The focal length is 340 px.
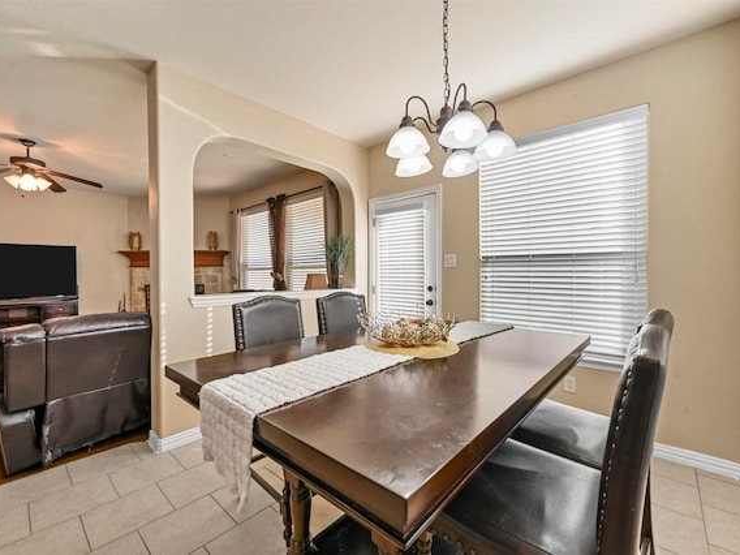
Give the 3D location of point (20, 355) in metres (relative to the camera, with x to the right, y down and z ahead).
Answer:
(-2.05, 0.45, 2.00)

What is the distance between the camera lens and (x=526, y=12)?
1.99 meters

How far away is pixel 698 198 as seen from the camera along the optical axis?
85.4 inches

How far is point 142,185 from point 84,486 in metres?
4.89

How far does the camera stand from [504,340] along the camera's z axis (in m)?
1.93

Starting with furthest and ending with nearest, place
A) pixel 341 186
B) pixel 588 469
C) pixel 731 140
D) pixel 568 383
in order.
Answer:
1. pixel 341 186
2. pixel 568 383
3. pixel 731 140
4. pixel 588 469

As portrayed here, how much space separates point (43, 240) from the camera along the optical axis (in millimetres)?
5294

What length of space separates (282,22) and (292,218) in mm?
3123

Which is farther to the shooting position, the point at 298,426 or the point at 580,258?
the point at 580,258

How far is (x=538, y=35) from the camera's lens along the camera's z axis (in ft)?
7.17

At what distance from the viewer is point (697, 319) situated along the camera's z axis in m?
2.18

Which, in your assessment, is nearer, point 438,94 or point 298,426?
point 298,426

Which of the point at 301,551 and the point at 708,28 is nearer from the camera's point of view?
the point at 301,551

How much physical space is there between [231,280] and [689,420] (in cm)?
623

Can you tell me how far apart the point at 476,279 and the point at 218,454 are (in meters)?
2.63

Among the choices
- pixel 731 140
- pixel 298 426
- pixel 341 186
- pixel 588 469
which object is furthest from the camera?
pixel 341 186

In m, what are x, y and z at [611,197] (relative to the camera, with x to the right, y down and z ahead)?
(1.75, -0.58, 2.49)

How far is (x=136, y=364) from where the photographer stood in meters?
2.52

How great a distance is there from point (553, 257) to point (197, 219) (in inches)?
233

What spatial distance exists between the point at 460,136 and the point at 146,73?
2513mm

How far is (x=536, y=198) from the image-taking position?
9.34ft

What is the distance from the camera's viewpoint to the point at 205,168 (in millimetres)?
4705

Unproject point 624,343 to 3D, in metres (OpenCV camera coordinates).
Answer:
(1.81, 0.47, 2.44)
